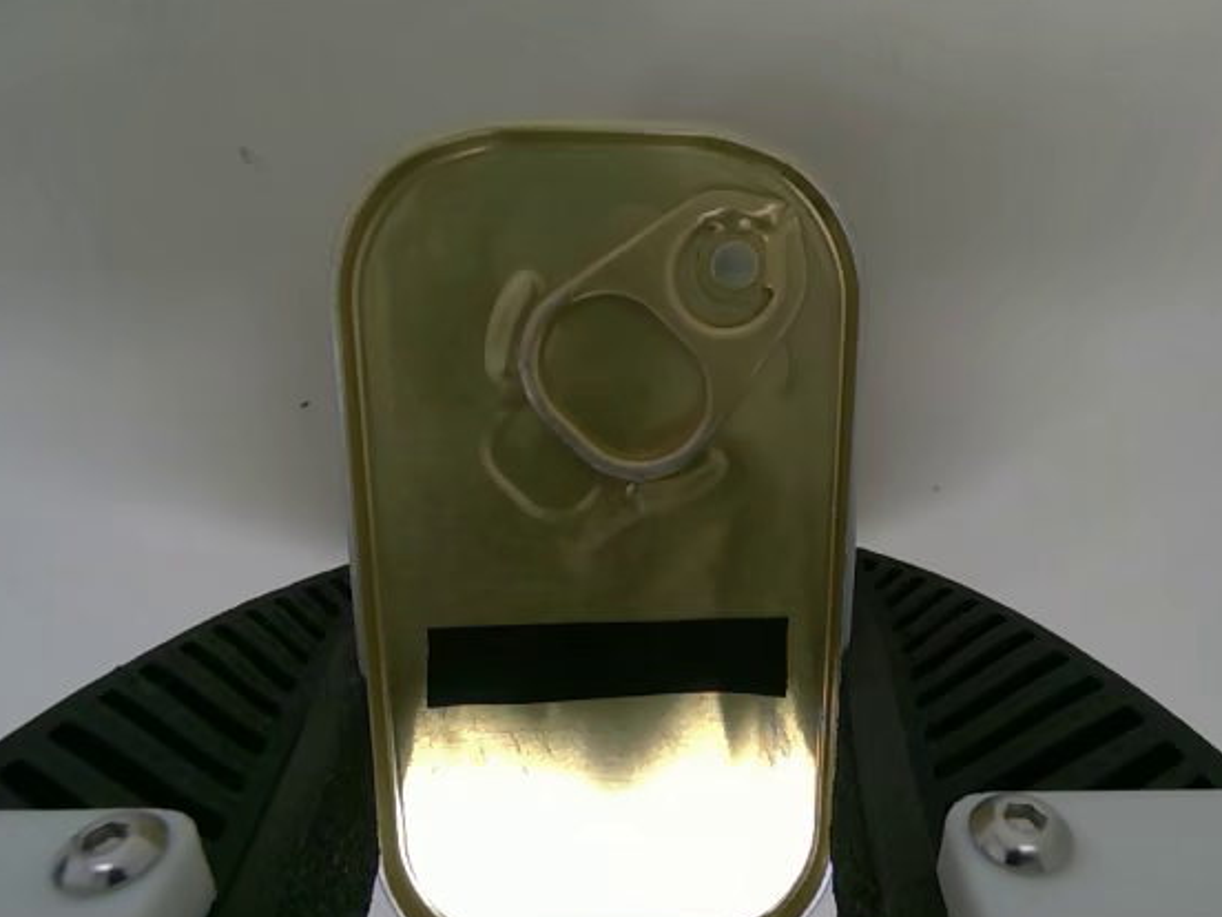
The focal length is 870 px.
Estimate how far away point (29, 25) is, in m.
0.125
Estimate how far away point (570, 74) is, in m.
0.131
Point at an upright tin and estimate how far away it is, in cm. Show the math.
Pixel: (614, 541)
Edge pixels: (355, 553), (848, 553)
Span in the image = 848 - 355 = 493 px
Real span ≈ 5.4 cm
Distance from the camera = focal length · real span / span in the image = 870 · 5.4 / 493 = 9.5 cm
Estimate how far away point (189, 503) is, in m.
0.144
